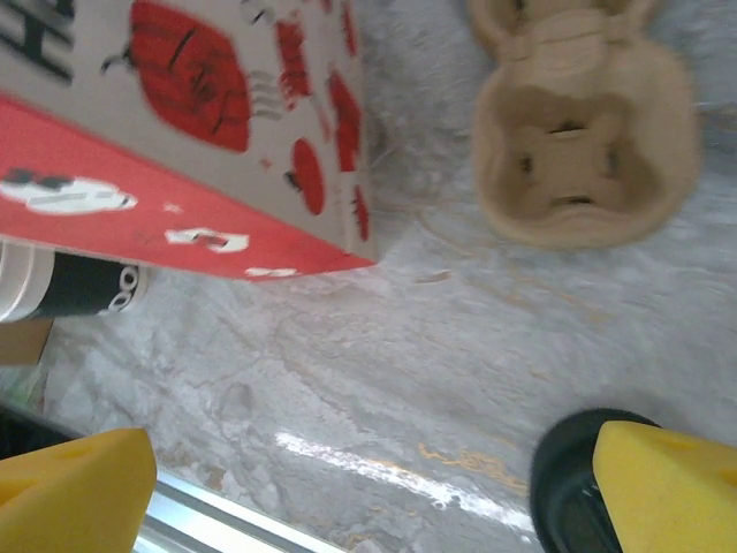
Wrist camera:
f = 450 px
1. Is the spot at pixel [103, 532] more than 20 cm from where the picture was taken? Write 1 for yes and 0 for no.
0
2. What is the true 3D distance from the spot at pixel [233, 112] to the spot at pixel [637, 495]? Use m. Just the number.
0.167
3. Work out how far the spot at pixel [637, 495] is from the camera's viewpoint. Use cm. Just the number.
8.1
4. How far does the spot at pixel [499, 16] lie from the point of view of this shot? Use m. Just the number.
0.262
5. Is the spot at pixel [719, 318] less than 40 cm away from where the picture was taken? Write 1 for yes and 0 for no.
1
